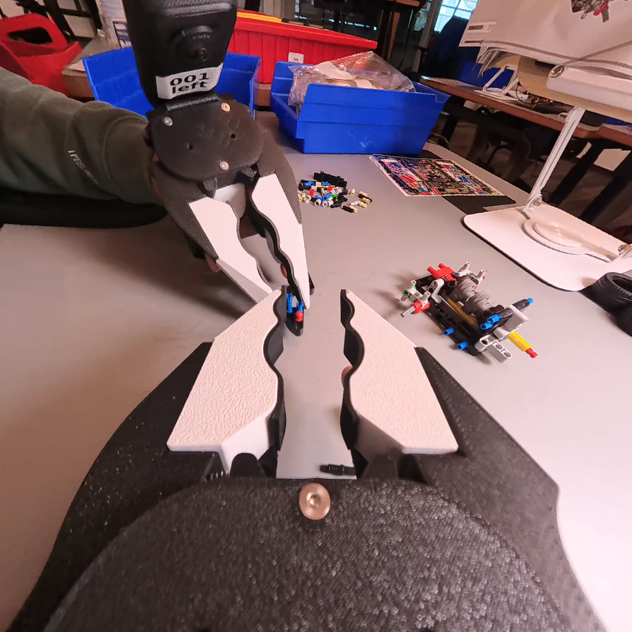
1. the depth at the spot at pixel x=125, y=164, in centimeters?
~24.0 cm
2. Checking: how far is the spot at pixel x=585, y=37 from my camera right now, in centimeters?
~27.1 cm
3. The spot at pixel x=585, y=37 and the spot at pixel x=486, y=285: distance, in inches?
~10.5 in
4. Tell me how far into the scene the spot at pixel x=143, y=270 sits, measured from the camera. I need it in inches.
~9.7 in
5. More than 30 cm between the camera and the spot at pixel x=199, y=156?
no
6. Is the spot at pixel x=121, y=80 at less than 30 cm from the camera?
no
